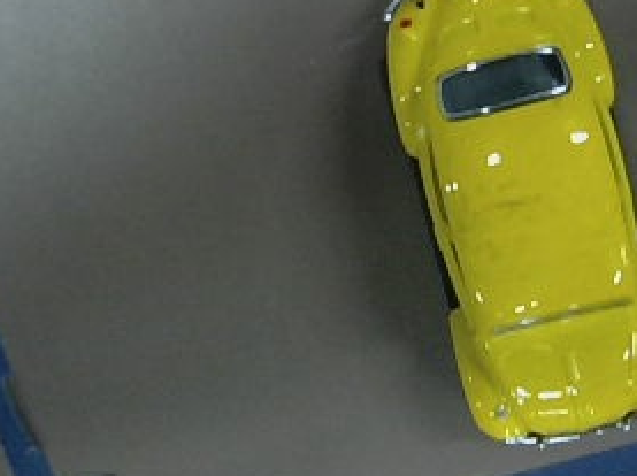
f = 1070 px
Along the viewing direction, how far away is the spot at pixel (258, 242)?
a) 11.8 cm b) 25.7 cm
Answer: b
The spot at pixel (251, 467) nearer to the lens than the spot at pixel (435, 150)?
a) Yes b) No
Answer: b
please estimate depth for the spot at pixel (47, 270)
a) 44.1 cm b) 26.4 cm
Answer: b
